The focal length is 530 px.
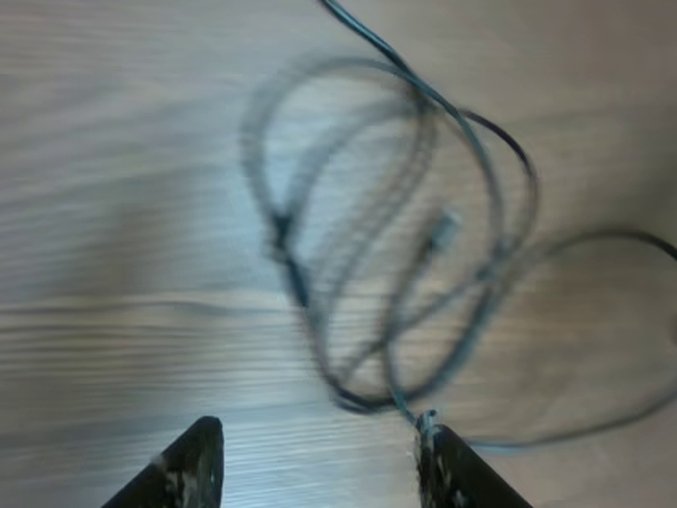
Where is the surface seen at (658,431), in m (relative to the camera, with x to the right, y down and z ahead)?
(0.247, 0.137, 0.402)

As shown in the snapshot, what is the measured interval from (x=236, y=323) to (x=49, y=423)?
117 millimetres

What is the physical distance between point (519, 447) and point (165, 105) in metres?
0.33

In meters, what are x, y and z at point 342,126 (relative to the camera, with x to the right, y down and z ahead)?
(0.002, -0.078, 0.324)

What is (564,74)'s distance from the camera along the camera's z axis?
14.32 inches

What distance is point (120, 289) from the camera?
0.29 m

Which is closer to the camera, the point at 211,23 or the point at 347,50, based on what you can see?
the point at 211,23

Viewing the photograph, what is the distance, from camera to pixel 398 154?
1.097 feet

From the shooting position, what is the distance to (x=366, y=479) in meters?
0.34

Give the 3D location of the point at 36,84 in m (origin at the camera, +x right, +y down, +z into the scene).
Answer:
(-0.162, -0.091, 0.278)

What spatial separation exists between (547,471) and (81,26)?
0.41 meters

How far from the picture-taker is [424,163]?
0.34 meters

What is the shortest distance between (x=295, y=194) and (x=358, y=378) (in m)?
0.12

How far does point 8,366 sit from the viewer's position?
28.0 centimetres

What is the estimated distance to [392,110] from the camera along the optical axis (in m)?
0.33

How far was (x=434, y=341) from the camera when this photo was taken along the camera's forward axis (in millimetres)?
348

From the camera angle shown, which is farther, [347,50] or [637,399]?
[637,399]

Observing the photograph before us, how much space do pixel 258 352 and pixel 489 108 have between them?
0.22 m

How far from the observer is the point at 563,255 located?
14.60 inches

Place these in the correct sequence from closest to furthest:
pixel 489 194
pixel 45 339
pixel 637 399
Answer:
pixel 45 339, pixel 489 194, pixel 637 399

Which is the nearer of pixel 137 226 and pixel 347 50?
pixel 137 226

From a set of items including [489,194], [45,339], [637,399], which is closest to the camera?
[45,339]

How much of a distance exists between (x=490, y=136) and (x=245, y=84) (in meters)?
0.16
